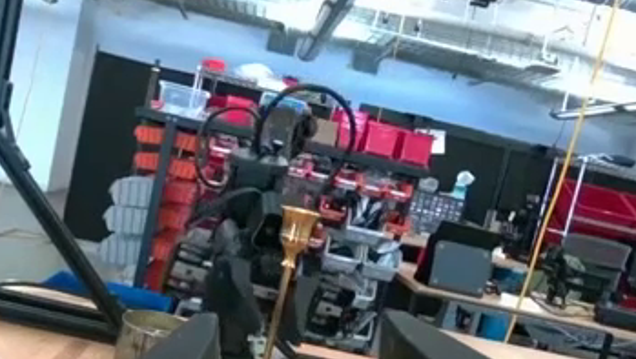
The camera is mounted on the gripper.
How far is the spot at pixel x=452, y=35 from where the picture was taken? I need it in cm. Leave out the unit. 483.3
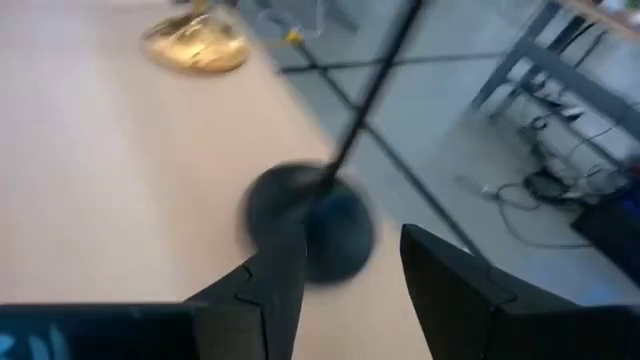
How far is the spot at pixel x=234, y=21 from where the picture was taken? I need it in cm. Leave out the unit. 26.4
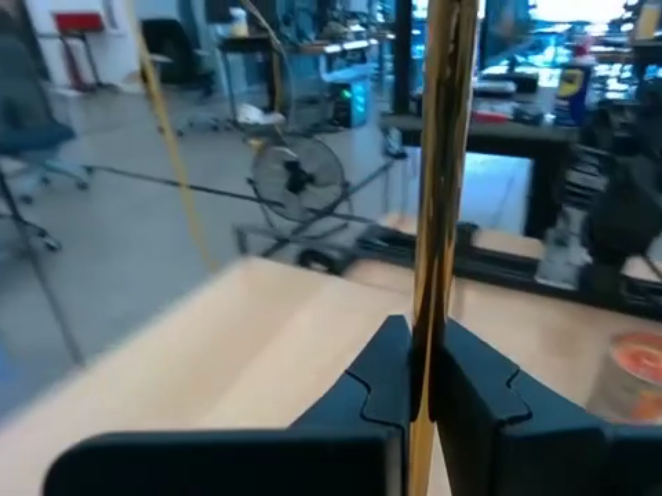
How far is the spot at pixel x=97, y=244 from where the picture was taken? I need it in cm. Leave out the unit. 273.6
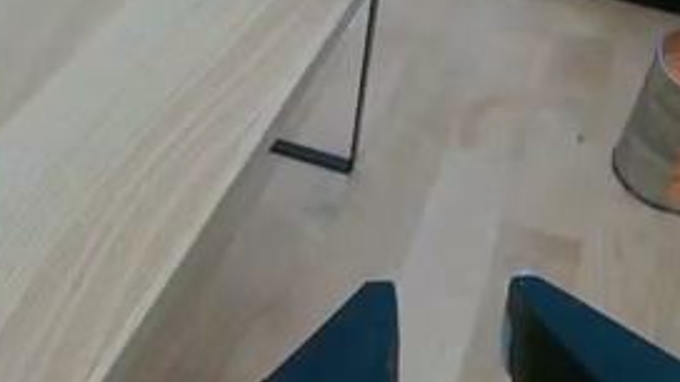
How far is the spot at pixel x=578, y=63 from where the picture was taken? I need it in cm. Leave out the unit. 60.1
